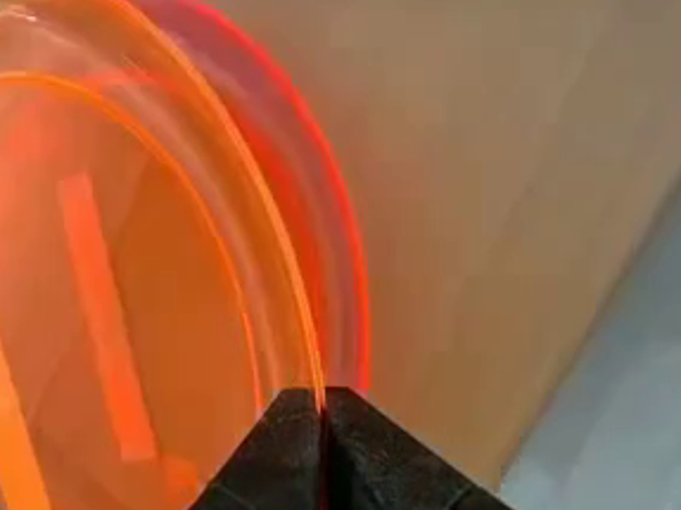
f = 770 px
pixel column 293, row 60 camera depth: 16.4 cm.
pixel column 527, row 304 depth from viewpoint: 14.3 cm.
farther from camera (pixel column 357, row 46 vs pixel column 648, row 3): Pixel column 357, row 46.
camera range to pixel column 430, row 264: 15.1 cm.
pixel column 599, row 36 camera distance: 13.7 cm.
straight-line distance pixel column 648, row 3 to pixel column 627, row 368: 17.0 cm.
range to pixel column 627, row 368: 27.5 cm.
